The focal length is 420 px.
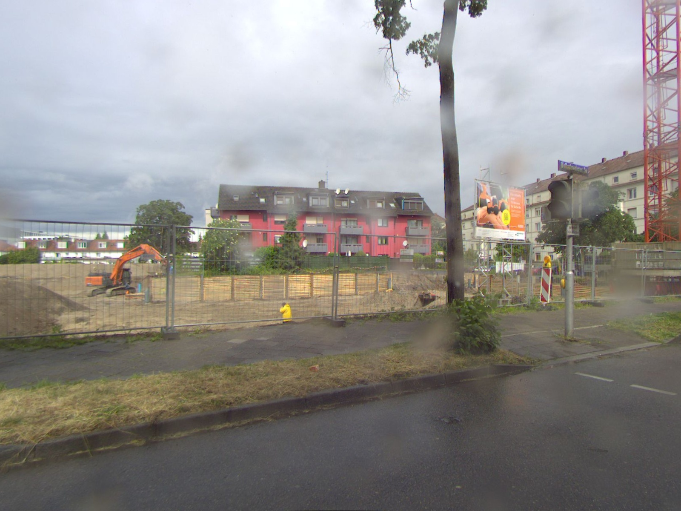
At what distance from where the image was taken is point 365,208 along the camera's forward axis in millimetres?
66365

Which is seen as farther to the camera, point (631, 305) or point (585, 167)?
point (631, 305)

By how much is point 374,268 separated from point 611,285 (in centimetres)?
2787

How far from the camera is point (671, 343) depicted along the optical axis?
8.73 metres

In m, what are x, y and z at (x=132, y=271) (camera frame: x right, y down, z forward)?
(-36.46, 2.62, 73.24)

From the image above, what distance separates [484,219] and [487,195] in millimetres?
880

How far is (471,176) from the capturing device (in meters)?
15.2

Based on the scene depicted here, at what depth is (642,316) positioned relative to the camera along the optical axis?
10.3 m

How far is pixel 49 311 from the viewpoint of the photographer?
28.1m

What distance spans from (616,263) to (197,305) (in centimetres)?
3032

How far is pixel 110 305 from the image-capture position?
3435 centimetres

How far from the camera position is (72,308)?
31.2 meters

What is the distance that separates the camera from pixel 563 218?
27.7ft

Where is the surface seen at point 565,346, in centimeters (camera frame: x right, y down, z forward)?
(413, 161, 773)

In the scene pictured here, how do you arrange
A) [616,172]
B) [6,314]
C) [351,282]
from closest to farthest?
[6,314] → [351,282] → [616,172]

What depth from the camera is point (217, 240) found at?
43.0m

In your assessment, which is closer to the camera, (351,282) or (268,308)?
(268,308)

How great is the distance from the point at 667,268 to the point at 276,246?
3776 cm

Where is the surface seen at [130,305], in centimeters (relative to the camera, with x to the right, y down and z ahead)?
(-1724, 390, 3421)

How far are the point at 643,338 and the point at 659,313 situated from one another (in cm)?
315

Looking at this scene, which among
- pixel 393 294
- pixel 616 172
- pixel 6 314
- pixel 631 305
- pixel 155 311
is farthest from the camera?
pixel 616 172

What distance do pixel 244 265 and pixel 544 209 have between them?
129ft

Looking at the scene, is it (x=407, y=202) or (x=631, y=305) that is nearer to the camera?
(x=631, y=305)
